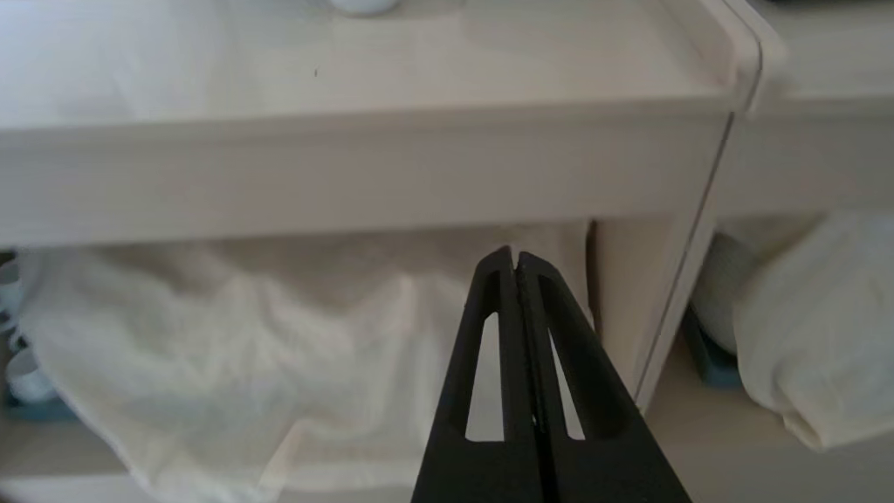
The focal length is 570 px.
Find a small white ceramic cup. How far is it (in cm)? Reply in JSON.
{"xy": [32, 388], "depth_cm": 73.1}
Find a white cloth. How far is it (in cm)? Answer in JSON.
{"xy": [245, 354], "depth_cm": 67.8}
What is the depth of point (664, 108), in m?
0.360
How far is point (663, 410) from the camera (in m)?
0.757
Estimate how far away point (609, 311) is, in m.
0.656
